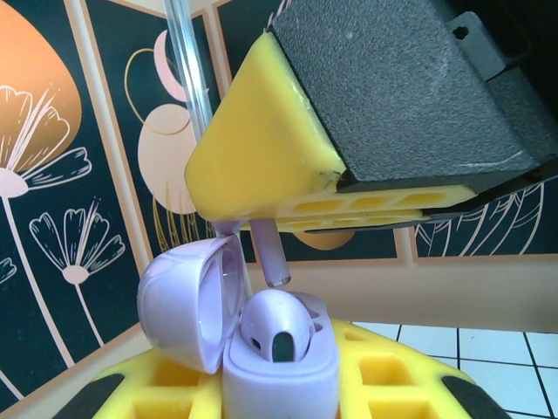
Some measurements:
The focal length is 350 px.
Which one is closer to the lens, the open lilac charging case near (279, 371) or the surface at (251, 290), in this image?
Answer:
the open lilac charging case near (279, 371)
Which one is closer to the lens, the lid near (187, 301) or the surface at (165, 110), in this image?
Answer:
the lid near (187, 301)
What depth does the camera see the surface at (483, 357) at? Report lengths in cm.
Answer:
53.9 cm
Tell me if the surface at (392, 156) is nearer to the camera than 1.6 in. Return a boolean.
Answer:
false
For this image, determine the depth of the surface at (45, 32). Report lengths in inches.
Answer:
21.7 in
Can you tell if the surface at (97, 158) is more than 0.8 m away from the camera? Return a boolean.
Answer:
false
